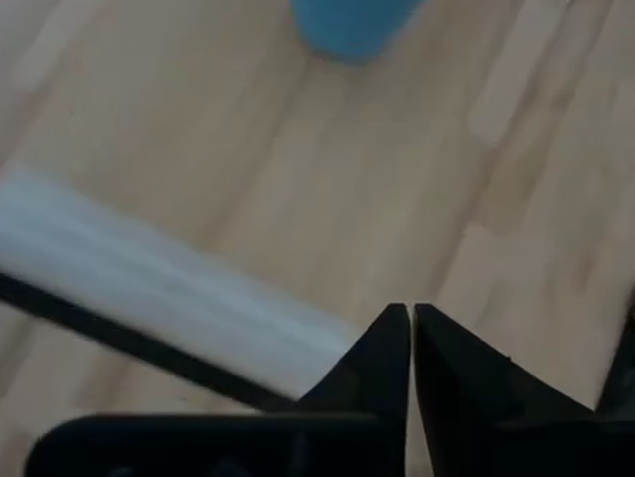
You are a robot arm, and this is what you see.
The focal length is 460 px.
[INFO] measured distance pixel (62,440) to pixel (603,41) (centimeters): 59.6
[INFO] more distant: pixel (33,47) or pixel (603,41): pixel (603,41)
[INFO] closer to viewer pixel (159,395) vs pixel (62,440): pixel (62,440)
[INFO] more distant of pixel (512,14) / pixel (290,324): pixel (512,14)
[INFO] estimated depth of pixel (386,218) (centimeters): 41.3
